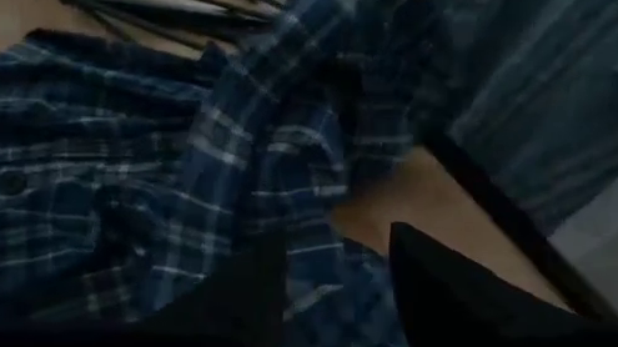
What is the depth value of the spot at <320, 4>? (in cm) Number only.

23.4

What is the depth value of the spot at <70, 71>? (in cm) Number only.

33.6

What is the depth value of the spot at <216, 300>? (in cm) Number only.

6.3

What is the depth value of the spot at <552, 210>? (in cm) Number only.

40.4

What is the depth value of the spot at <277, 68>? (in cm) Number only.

24.7

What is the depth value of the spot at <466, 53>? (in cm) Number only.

45.2

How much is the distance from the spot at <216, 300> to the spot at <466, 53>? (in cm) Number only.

45.9

